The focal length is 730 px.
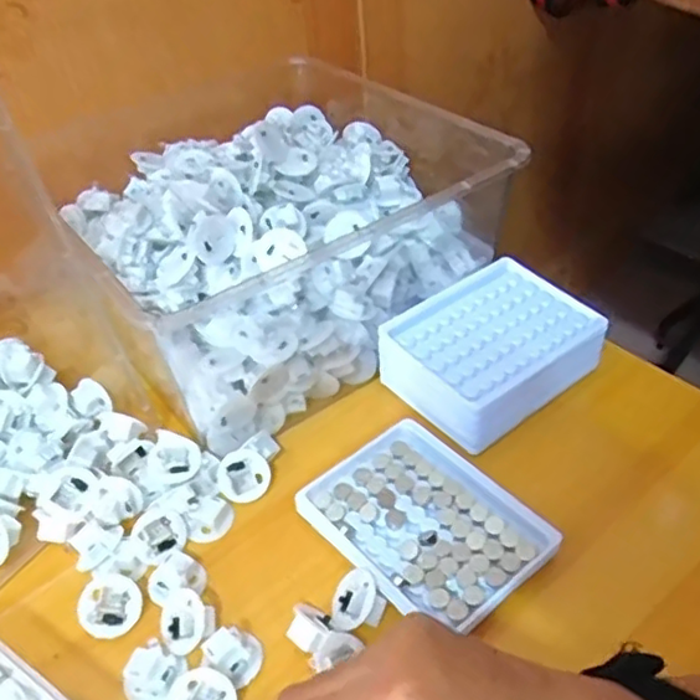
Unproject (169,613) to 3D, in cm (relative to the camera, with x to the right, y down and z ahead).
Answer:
(-9.9, 14.4, 40.0)

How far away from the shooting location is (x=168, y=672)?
0.38 m

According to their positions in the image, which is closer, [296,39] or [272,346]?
[272,346]

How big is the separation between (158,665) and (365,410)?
0.22 meters

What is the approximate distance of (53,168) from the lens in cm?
60.5

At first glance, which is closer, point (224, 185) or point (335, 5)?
point (224, 185)

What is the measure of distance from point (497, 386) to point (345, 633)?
0.18m

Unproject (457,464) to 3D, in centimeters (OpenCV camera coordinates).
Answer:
(6.8, 7.2, 46.0)

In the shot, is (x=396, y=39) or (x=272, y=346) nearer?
(x=272, y=346)

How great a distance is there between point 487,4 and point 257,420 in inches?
23.44

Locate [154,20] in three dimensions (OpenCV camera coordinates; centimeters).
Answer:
(-16.5, -27.8, 61.7)

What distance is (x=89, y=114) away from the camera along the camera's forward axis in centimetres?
61.2

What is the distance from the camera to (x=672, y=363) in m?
1.26

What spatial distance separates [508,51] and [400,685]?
33.36 inches

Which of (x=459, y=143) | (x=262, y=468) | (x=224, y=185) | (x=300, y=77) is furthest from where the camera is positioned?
(x=300, y=77)

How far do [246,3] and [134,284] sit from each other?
30.9 centimetres

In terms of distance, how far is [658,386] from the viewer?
523mm

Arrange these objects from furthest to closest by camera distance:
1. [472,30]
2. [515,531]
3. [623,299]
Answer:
[623,299], [472,30], [515,531]

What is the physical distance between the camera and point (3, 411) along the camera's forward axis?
485 mm

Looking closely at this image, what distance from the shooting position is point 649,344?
49.90 inches

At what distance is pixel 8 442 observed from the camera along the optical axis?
481 millimetres

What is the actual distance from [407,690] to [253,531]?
28.8cm

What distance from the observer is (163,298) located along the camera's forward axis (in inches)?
19.72
